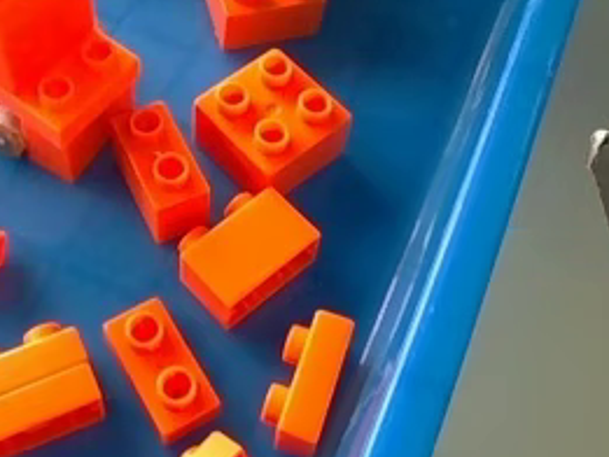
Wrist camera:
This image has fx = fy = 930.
Of the two, the spot at pixel (x=313, y=315) and the spot at pixel (x=38, y=418), which one is farther back? The spot at pixel (x=313, y=315)
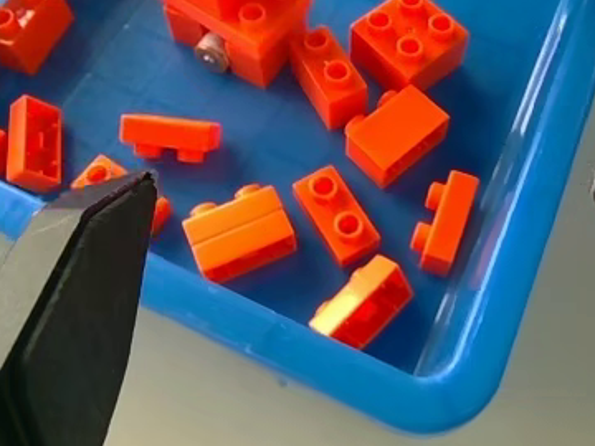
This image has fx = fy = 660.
Of the two, the battery at (x=210, y=56) and the spot at pixel (x=427, y=306), which one is farther back? The battery at (x=210, y=56)
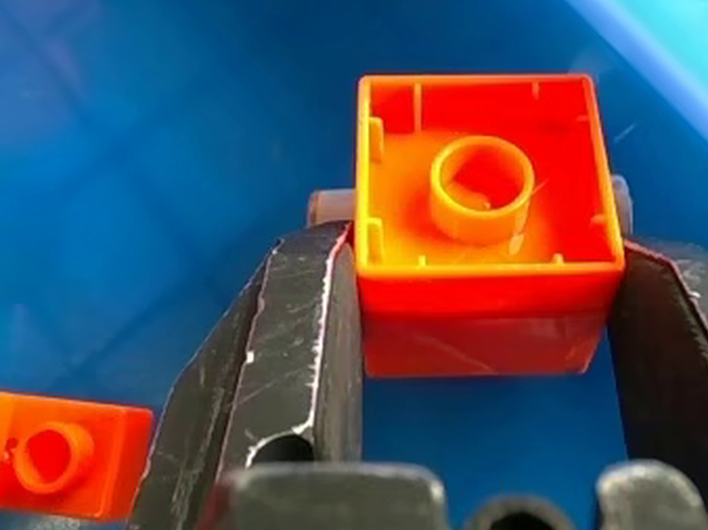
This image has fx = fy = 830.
Of the two, the spot at pixel (x=177, y=120) and the square orange brick at (x=489, y=202), which one is farther back? The spot at pixel (x=177, y=120)
